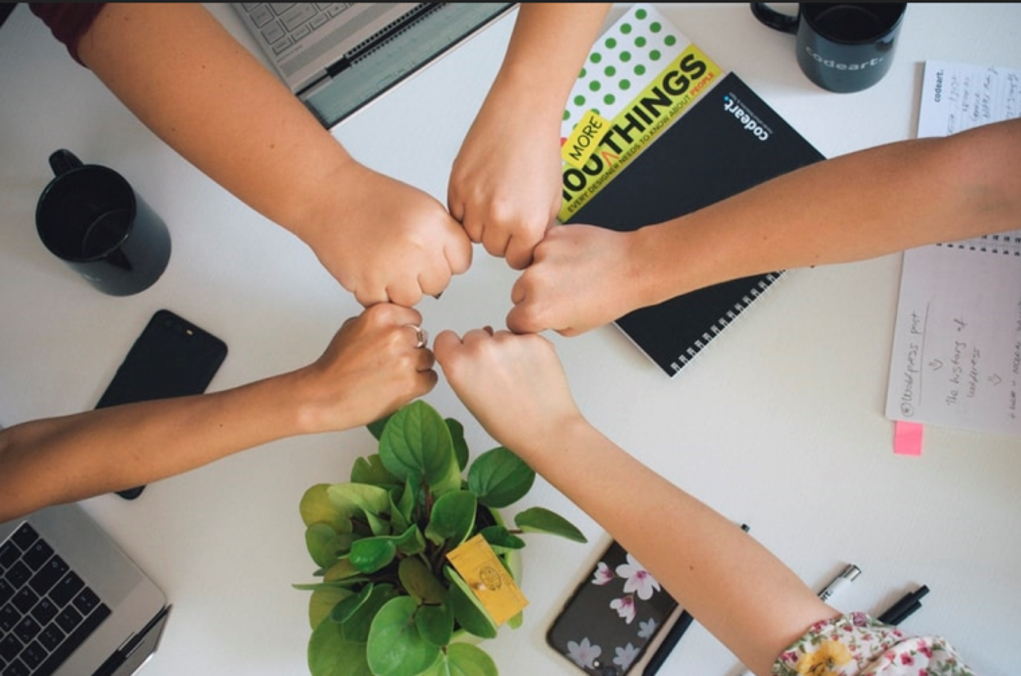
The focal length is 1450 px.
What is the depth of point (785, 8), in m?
1.132
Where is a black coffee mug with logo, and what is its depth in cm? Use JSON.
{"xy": [101, 227], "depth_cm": 111.3}
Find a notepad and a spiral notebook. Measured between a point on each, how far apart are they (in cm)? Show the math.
Notepad: pixel (961, 285), depth: about 107.2 cm
Spiral notebook: pixel (693, 183), depth: about 109.8 cm
Difference in the image plane: about 21.0 cm
Depth difference = 109.8 - 107.2 = 2.6 cm
Distance = sqrt(difference in the image plane^2 + depth difference^2) = sqrt(21.0^2 + 2.6^2) = 21.2 cm
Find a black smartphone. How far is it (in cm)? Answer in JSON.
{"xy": [164, 366], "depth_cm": 111.6}
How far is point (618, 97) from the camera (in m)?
1.124
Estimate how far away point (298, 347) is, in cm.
111.5
